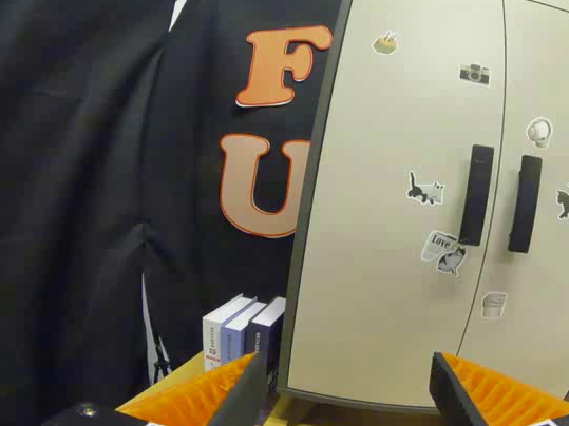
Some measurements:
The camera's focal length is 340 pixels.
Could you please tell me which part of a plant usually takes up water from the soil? The roots.
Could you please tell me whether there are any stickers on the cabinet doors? Yes, there are several stickers on the cabinet doors.
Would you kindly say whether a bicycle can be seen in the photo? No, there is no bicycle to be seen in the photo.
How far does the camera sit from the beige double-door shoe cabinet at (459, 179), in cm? I'd estimate 39.7cm.
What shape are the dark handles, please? The dark handles are long, narrow rectangles.
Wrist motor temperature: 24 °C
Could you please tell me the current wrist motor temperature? The wrist motor temperature is 24 °C.
